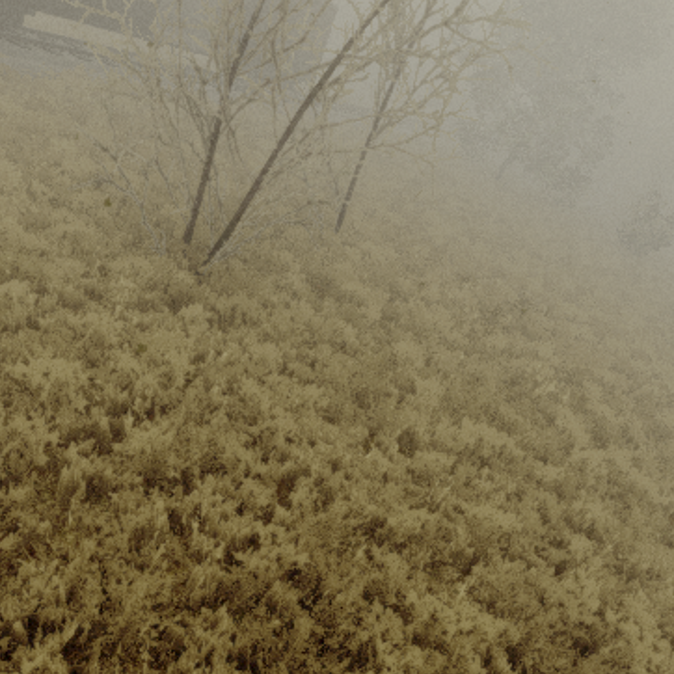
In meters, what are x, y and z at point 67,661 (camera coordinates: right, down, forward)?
(-1.91, 2.33, 4.48)

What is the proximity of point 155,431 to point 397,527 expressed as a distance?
262cm

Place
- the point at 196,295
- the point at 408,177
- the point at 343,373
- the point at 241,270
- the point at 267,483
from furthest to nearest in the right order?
the point at 408,177, the point at 241,270, the point at 196,295, the point at 343,373, the point at 267,483

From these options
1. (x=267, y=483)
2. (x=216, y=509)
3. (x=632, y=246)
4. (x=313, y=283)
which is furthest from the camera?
(x=632, y=246)

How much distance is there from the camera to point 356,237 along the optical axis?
1539 centimetres

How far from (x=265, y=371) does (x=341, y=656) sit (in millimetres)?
3876

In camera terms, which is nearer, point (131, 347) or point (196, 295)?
point (131, 347)

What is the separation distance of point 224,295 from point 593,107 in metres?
26.8

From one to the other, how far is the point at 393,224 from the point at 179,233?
7341 millimetres

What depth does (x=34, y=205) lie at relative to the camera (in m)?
10.2

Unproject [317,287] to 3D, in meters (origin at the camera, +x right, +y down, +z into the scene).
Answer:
(-0.35, -1.01, 12.16)

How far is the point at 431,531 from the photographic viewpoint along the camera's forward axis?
6184 mm

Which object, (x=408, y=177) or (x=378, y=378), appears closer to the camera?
(x=378, y=378)

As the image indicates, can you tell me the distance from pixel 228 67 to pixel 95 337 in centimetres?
438

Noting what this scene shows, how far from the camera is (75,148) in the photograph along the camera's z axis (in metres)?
12.4

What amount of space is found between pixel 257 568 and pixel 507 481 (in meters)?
3.82

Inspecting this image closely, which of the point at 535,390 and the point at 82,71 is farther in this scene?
the point at 82,71

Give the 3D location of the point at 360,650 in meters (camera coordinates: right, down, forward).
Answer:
(0.22, 2.71, 5.16)

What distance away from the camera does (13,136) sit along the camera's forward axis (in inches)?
478

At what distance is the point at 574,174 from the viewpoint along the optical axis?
34764 millimetres

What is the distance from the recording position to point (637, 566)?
715 centimetres

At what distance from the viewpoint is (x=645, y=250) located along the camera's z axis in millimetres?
28580
